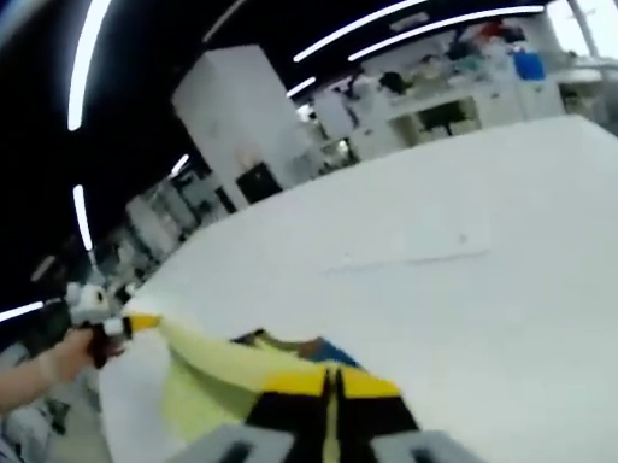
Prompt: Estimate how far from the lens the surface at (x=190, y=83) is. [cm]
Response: Close to 259.5 centimeters.

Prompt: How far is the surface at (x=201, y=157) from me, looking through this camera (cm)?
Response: 323.4 centimeters.

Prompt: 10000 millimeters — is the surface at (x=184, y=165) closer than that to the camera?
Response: Yes

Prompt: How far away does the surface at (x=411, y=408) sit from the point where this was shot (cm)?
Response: That's 16.9 centimeters.

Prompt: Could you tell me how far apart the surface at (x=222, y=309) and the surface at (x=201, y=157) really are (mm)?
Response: ~3252 millimeters

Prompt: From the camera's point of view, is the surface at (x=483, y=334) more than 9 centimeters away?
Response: Yes

